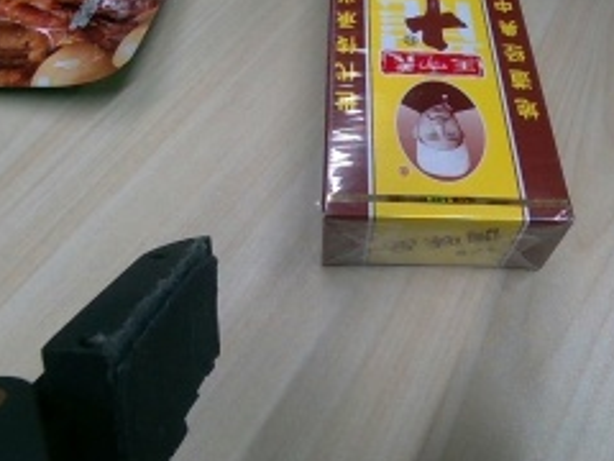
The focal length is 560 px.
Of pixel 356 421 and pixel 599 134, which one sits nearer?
pixel 356 421

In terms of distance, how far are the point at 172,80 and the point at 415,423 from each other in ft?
0.411

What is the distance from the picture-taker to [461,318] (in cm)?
13.5

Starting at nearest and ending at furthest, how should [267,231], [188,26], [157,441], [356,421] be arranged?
[157,441] → [356,421] → [267,231] → [188,26]

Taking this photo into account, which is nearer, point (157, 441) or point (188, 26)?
point (157, 441)

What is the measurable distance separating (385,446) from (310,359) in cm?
2.6

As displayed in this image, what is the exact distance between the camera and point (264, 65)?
0.597 ft

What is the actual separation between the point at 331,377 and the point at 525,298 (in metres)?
0.054

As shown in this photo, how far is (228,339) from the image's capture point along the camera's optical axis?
134 millimetres

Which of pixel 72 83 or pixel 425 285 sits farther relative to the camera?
pixel 72 83

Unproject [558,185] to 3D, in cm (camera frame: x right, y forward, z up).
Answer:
(5.9, 12.4, 1.0)

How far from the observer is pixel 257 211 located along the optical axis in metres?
0.153

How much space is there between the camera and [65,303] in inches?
5.53

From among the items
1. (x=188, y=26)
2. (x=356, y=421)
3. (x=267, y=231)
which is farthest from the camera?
(x=188, y=26)

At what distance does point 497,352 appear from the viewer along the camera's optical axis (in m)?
0.130

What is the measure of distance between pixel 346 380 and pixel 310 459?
0.019 meters

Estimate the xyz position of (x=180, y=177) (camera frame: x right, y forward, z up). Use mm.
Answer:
(-35, 159, 15)

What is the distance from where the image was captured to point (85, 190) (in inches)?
6.21

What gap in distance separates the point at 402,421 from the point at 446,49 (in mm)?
97

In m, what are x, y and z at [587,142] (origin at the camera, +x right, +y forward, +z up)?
(0.087, 0.163, 0.028)

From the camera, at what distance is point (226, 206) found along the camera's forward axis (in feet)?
0.506

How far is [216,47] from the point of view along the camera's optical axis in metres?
0.187

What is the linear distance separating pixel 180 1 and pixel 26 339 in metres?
0.124
